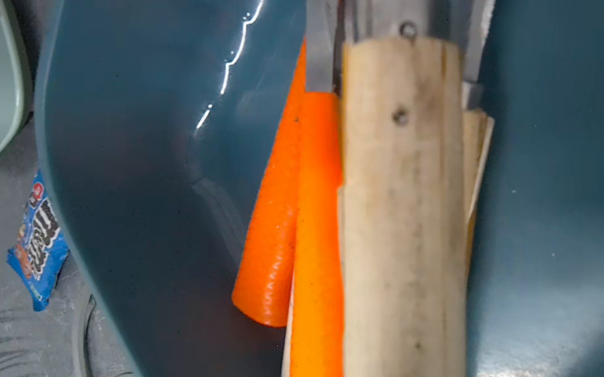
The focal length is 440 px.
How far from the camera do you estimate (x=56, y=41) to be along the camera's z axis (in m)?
0.195

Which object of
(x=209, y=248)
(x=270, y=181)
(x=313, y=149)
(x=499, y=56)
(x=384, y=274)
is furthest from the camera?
(x=209, y=248)

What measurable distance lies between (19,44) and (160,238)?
0.224 m

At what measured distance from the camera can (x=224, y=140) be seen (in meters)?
0.235

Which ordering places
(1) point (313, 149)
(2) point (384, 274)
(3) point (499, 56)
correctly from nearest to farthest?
(2) point (384, 274) → (3) point (499, 56) → (1) point (313, 149)

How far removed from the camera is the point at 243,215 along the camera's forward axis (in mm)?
232

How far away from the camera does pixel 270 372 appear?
20.5cm

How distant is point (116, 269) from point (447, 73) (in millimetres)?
181

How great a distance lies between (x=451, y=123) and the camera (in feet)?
0.222

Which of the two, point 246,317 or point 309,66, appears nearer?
point 309,66

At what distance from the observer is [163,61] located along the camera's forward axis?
216mm

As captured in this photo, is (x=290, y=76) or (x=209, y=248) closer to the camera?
(x=290, y=76)

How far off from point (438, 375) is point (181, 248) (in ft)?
0.581

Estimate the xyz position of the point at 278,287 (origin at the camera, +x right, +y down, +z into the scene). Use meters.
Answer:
(-0.009, 0.042, 0.202)

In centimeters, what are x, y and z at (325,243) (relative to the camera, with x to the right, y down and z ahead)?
(0.9, 1.8, 15.5)

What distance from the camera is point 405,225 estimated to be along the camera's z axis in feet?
0.219

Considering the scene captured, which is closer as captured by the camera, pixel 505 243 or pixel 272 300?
pixel 505 243

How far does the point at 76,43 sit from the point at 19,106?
0.694 feet

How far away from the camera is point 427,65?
0.220 ft

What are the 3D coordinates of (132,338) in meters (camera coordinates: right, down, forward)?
(-0.067, 0.058, 0.195)

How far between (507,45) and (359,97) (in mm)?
87

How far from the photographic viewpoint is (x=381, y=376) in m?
0.067

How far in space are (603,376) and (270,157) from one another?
152 mm
